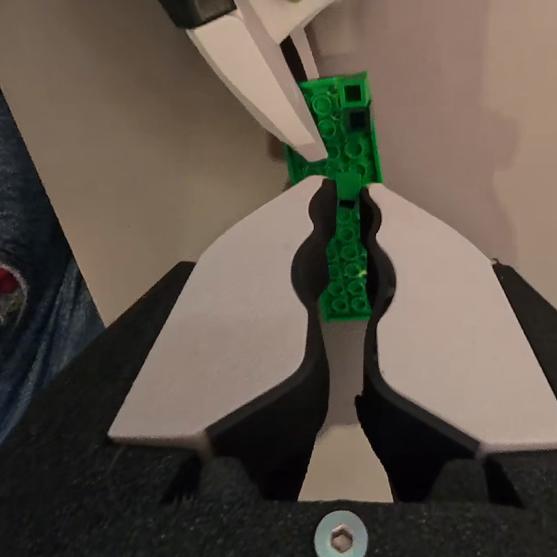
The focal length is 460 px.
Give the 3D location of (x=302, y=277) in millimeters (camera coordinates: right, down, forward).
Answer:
(6, -1, 95)

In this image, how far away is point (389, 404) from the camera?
0.070 meters

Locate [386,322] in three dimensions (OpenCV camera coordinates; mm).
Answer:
(20, 7, 81)

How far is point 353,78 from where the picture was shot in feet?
0.428

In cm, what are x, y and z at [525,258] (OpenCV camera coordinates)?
(10.2, -0.9, 17.5)

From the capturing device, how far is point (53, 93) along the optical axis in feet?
0.657

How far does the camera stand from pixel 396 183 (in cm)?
17.9

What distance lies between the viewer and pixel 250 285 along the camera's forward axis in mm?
92

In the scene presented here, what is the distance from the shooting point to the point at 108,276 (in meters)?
0.219

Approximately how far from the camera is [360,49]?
0.167 meters

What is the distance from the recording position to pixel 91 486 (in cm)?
6.6

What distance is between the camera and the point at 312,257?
9.9 cm
